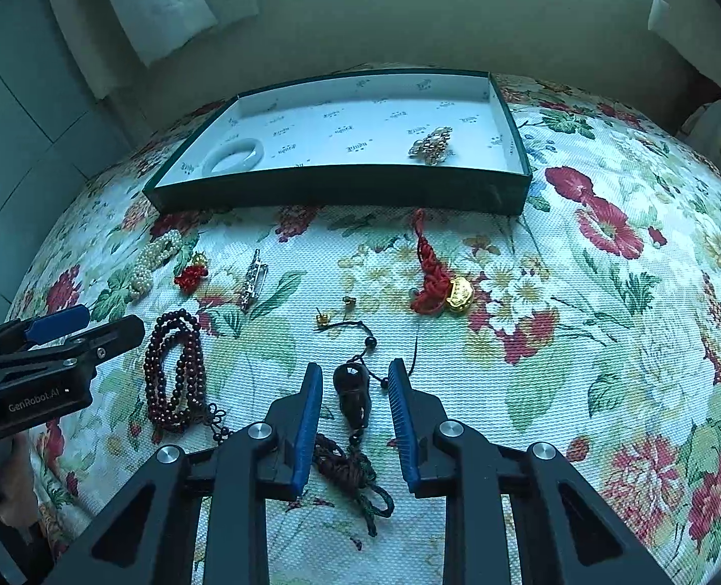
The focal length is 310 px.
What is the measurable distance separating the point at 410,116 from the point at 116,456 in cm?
38.3

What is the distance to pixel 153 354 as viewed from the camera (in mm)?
161

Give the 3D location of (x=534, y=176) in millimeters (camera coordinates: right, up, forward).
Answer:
(137, 92, 205)

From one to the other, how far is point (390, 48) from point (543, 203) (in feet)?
1.530

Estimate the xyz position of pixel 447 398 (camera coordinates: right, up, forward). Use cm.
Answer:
(4.0, -4.9, 13.4)

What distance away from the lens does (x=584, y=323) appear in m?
0.138

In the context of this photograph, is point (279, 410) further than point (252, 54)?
No

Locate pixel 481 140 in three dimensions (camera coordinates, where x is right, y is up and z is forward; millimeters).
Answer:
(107, 135, 237)

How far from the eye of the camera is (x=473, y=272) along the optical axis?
168mm

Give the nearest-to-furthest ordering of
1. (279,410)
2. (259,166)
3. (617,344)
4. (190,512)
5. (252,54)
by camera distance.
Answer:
(190,512)
(279,410)
(617,344)
(259,166)
(252,54)

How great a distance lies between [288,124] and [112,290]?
258 millimetres

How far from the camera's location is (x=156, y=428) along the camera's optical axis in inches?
5.71

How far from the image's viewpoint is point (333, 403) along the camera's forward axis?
0.142 m

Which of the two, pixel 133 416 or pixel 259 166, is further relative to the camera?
pixel 259 166

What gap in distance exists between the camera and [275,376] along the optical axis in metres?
0.154

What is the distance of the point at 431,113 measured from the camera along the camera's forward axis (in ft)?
0.900

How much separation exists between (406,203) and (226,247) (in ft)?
0.438

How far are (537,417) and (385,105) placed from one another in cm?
32.5

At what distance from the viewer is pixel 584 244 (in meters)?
0.165

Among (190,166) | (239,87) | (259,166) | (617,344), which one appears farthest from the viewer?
(239,87)

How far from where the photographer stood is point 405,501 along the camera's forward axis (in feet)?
0.365

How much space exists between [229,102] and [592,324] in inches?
17.75

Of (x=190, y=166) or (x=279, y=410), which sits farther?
(x=190, y=166)
